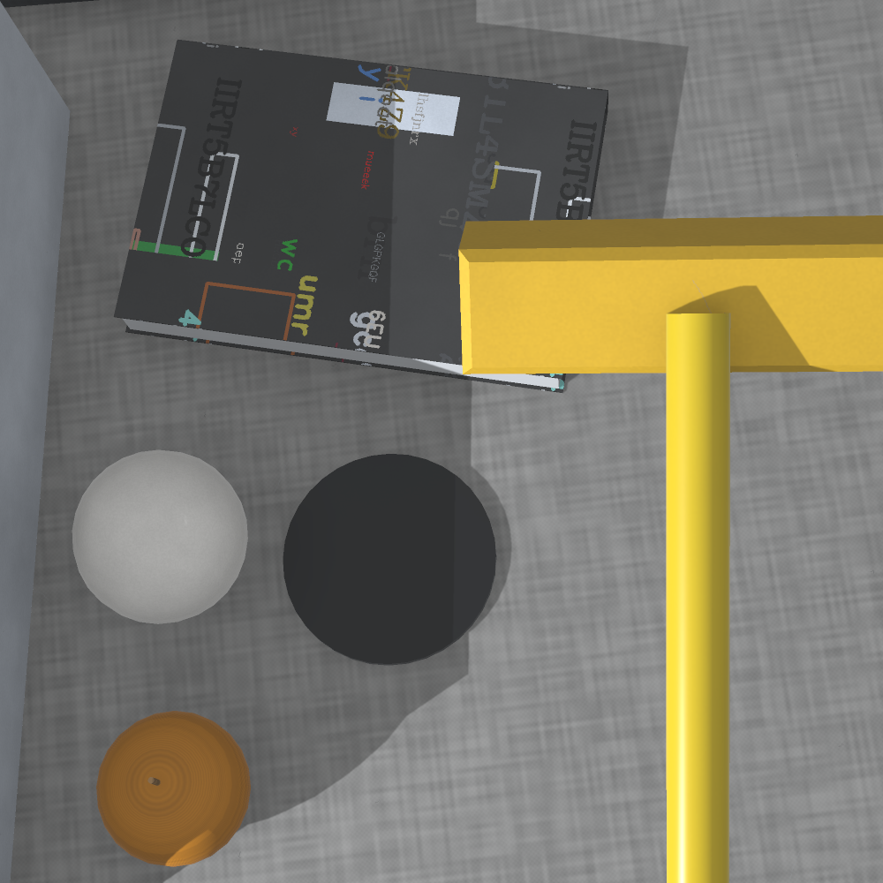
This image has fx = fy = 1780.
- Euclidean distance the ball at (160, 536) to the book at (343, 201): 182 millimetres
- the coaster at (389, 559) distance to camera: 771 millimetres
- point-to-point distance point (744, 864)–the coaster at (389, 559): 195 millimetres
- estimated depth of the ball at (160, 536): 713 millimetres
- sensor-to-point (377, 295) distance: 785 millimetres
- d(point (377, 295), point (645, 1)): 195 millimetres
- straight-line distance point (360, 475) to point (328, 209): 121 millimetres
- point (360, 475) range from camera: 782 millimetres
